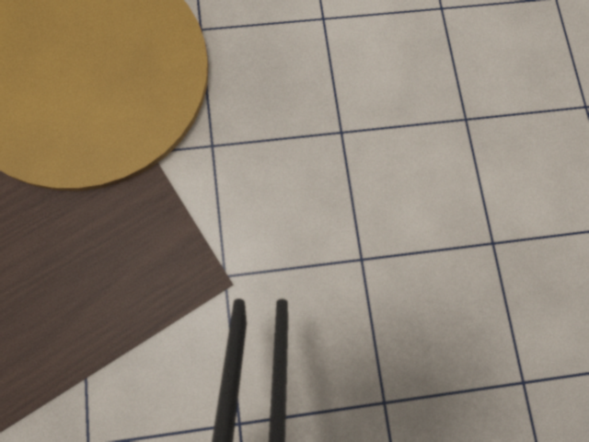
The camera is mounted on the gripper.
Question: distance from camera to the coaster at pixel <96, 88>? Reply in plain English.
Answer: About 18.0 cm.

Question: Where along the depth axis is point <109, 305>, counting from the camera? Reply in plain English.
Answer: Point <109, 305> sits about 16.8 cm away.

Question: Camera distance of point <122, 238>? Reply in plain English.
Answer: Somewhere near 17.3 cm.

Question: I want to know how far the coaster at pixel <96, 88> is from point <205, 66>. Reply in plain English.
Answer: Around 4.2 cm, point to point.

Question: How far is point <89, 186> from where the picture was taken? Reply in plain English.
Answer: 17.3 cm or so.

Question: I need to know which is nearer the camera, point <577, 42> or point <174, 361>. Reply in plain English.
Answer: That's point <174, 361>.

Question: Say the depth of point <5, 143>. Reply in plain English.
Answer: That's 17.4 cm.

